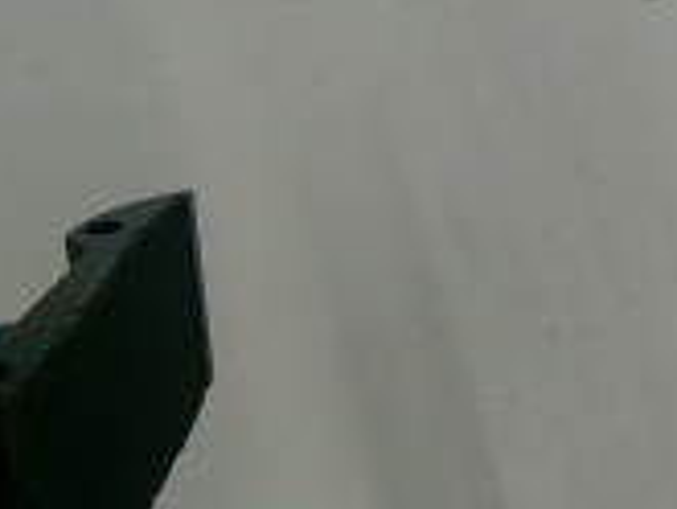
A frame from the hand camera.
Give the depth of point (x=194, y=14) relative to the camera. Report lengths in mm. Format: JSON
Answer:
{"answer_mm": 218}
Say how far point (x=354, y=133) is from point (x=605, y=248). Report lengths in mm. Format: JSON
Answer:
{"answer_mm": 65}
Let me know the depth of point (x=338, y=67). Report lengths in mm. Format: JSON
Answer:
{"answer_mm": 215}
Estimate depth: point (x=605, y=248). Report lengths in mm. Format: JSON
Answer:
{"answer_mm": 205}
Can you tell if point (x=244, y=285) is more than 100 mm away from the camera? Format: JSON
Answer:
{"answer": true}
